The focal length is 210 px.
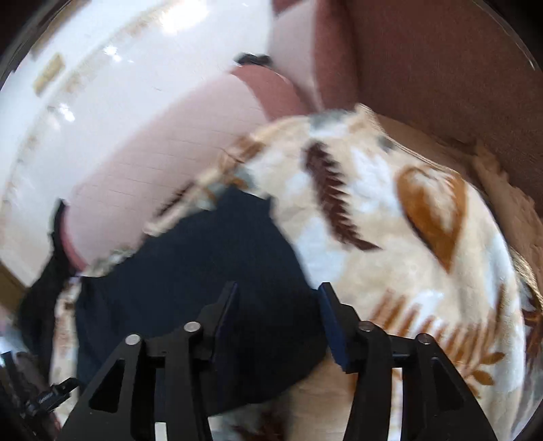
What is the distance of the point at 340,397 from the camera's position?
109mm

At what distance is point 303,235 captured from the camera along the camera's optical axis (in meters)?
0.255

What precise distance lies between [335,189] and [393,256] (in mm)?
123

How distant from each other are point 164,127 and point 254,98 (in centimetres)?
20.5

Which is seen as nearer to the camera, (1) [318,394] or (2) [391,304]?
(1) [318,394]

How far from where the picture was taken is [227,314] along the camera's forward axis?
9.0cm

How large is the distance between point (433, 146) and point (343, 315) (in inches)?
14.28

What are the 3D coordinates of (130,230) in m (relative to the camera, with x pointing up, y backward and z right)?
(0.004, -0.421, -0.343)

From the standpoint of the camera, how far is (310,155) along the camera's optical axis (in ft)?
1.057

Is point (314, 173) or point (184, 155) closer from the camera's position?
point (314, 173)

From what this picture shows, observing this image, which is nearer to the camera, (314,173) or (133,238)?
(314,173)

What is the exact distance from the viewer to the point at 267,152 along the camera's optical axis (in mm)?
367

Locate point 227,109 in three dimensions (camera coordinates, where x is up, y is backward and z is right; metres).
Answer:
(0.259, -0.380, -0.094)

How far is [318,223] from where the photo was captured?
0.255 meters

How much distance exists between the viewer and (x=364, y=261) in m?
0.198

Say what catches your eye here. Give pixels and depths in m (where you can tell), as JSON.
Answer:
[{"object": "leaf-print blanket", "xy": [407, 237], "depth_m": 0.187}, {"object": "navy garment", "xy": [190, 271]}]

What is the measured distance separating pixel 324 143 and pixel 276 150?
9.3cm

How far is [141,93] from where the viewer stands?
1.482 ft
